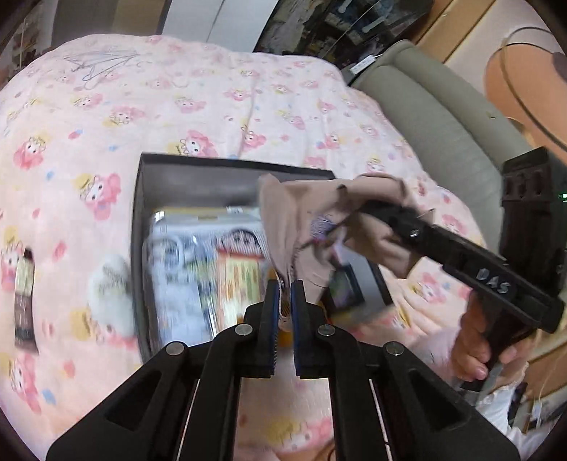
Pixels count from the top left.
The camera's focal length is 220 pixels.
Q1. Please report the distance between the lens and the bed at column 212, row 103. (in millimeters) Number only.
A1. 446

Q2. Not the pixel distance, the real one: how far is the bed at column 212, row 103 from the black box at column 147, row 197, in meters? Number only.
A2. 0.321

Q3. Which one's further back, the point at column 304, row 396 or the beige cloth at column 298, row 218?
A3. point at column 304, row 396

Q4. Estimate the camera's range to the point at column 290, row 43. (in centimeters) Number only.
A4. 136.8

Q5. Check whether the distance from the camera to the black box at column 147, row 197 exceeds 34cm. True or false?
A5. False.

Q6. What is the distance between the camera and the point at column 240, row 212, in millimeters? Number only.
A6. 304

